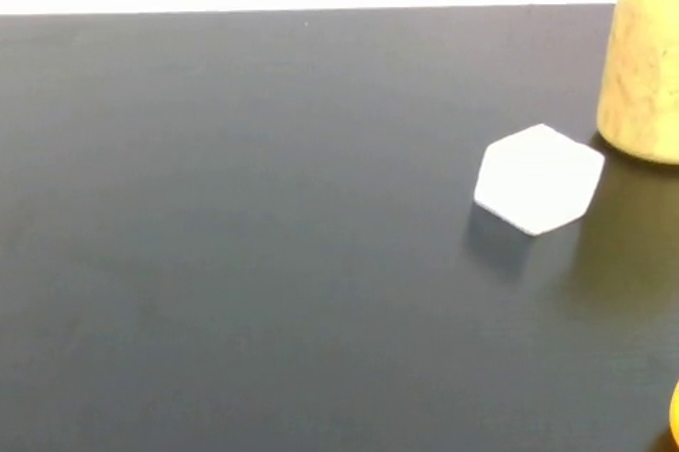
Prompt: In the real world, how wide is the cube near x=540, y=175? [mm]
Response: ~47 mm

Prompt: Checking: how far is the yellow cup near x=640, y=83 from my camera right now? [mm]
Response: ~385 mm

